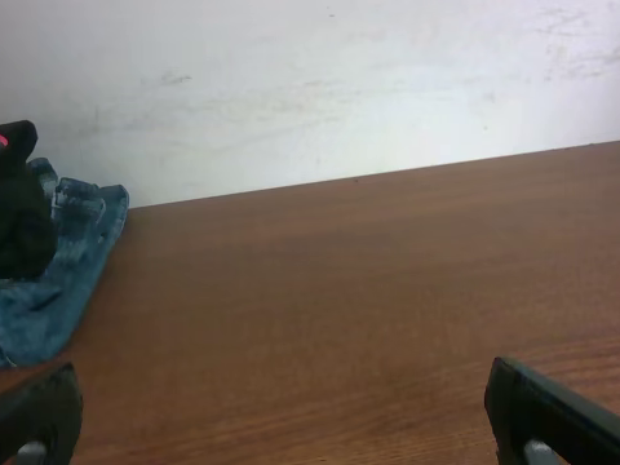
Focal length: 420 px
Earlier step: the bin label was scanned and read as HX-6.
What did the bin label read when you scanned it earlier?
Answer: The bin label read HX-6.
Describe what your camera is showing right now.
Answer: A mostly bare brown surface stretches up to a pale wall, with some dark and blue fabric at the left and two dark gripper fingers at the bottom corners.
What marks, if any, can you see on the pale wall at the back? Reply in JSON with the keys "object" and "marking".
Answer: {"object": "wall", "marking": "scuffs and small specks"}
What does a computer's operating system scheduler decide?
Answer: It decides which process or thread gets to run on the processor and when.
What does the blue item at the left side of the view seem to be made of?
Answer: It seems to be made of denim fabric.
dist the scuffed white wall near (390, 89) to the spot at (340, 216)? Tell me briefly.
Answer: Around 8.1 inches.
